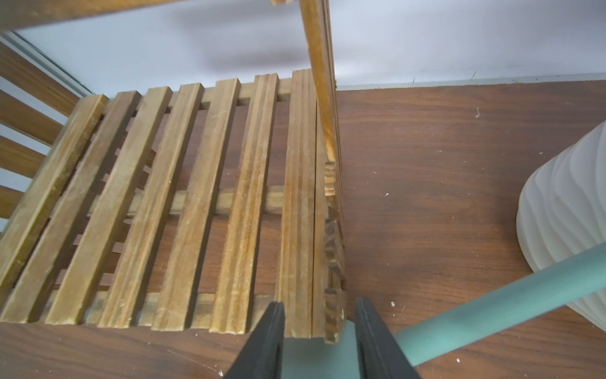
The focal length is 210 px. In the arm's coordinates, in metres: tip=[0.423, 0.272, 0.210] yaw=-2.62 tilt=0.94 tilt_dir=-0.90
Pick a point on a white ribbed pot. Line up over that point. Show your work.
White ribbed pot: at (560, 223)
Where the gripper would land: (319, 310)
Error right in the image ≈ 0.206 m
Error up in the image ≈ 0.065 m
Image right, in the arm's axes = (cos(yaw), sin(yaw)) = (cos(-2.62), sin(-2.62)) = (-0.867, -0.498)
Image up, in the arm's axes = (-sin(yaw), cos(yaw)) = (0.498, -0.867)
Move = error right · image right + error up · image up = 0.206 · (-0.867, -0.498) + 0.065 · (0.498, -0.867) = (-0.146, -0.159) m
Target = tip + move = (0.423, 0.272) + (-0.146, -0.159) = (0.277, 0.113) m
Length of the move = √((-0.146)² + (-0.159)²) = 0.216 m
Lined up before the move (within 0.02 m)? 0.216 ≥ 0.02, so no
